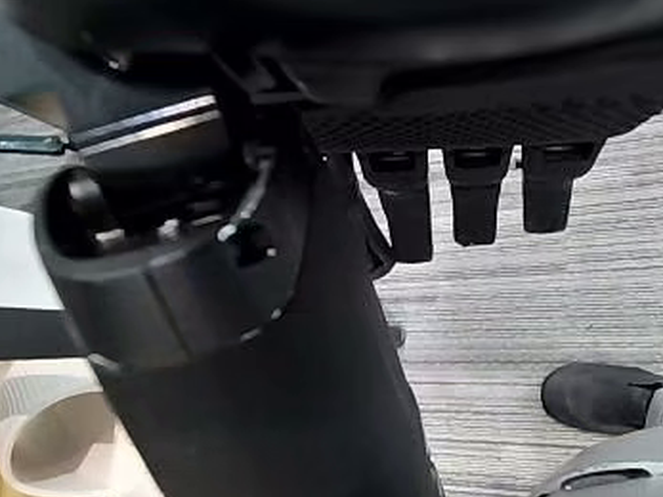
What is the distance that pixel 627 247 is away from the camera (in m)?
0.522

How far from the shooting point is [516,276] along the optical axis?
56.5 cm

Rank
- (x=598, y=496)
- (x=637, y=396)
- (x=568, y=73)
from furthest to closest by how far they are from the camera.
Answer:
(x=637, y=396)
(x=598, y=496)
(x=568, y=73)

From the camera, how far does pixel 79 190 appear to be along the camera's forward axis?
0.214 ft

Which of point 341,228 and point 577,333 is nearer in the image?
point 341,228

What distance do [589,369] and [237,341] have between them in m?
0.523

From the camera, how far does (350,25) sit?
52mm

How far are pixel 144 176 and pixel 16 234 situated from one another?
58.9 centimetres

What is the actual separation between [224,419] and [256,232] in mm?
22

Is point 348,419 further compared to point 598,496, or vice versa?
point 598,496

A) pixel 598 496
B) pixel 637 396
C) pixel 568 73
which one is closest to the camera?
pixel 568 73

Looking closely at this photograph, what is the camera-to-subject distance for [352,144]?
2.92 inches

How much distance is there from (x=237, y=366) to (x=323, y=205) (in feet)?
0.067

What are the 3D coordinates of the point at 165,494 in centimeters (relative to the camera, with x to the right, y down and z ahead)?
(-2.1, 3.1, 7.4)

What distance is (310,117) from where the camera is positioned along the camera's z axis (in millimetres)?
68

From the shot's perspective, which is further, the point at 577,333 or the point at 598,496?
the point at 577,333

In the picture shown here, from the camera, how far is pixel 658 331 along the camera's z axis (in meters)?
0.498

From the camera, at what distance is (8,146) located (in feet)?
3.099

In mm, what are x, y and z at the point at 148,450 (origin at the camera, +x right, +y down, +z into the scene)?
(-21, 24, 70)

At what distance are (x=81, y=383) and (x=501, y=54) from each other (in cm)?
39.7

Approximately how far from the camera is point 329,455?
0.070m

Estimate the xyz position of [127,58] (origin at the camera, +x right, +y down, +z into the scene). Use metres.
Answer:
(-0.019, -0.018, 0.059)

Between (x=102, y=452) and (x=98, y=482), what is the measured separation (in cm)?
2.0
